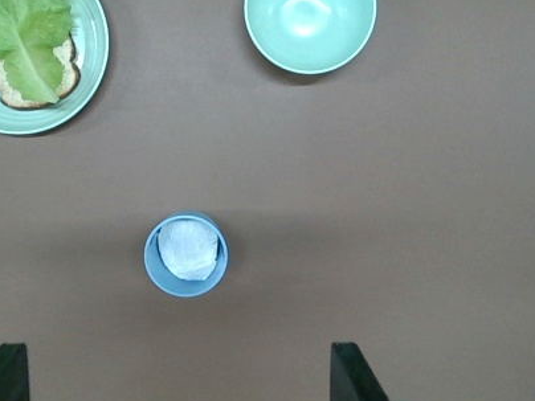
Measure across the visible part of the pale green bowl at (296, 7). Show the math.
True size: about 13.6 cm
Opposite edges: (244, 7), (375, 7)
Size in pixels = 375 - 244 = 131 px
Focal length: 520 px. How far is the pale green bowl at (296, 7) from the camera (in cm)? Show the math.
Distance = focal length * true size / size in pixels = 520 * 13.6 / 131 = 54.0 cm
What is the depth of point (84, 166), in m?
0.584
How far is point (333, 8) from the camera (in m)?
0.561
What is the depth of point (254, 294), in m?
0.595
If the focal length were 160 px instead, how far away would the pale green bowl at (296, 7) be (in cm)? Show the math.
Distance = focal length * true size / size in pixels = 160 * 13.6 / 131 = 16.6 cm
